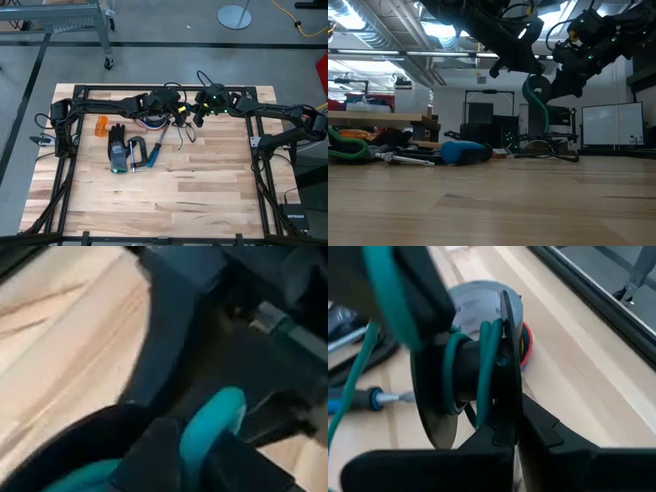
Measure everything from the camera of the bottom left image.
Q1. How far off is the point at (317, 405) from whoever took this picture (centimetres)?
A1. Roughly 13.3 cm from the viewpoint.

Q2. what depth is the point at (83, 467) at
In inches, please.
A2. 4.9 in.

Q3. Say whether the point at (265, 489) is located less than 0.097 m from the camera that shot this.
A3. yes

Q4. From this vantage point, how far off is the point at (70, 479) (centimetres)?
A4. Its depth is about 12.1 cm.

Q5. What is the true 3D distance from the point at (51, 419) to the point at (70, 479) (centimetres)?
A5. Approximately 23.1 cm.

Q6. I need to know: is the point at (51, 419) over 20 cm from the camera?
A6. yes

